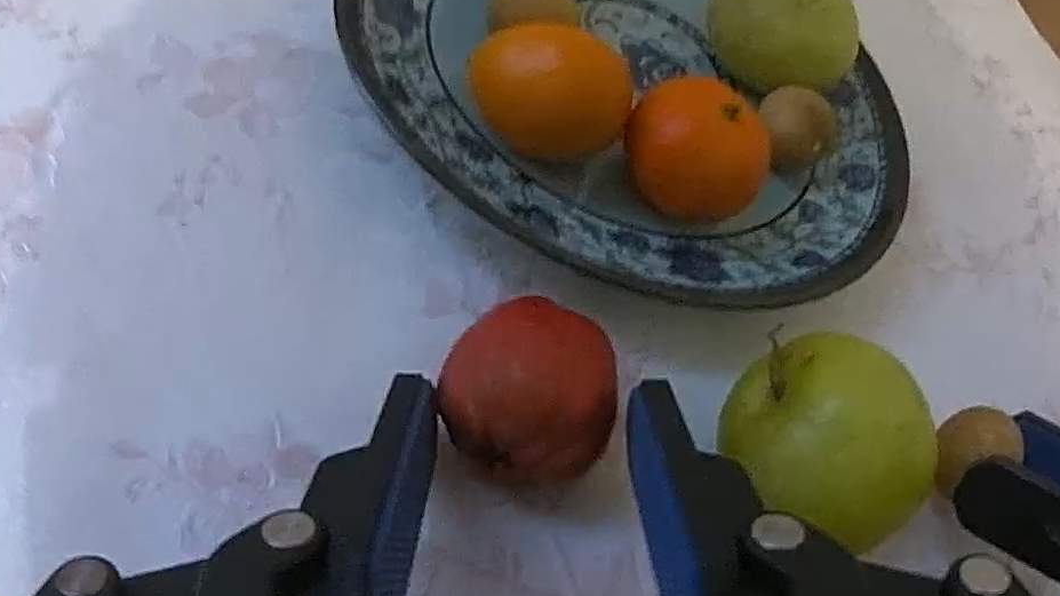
If the white cloth at pixel [57, 244] were knocked straight sideways toward the closer of the photo's left and right edges, which edge would it head for, right or left?

left

If an outpainting tool extended the scene outward past the red fruit at pixel [528, 388], away from the orange fruit at pixel [700, 151], which border would grow, left or right?

left

Suppose the orange fruit at pixel [700, 151] is centered in the frame; which way should the camera turn to center the red fruit at pixel [528, 388] instead, right or left?

left

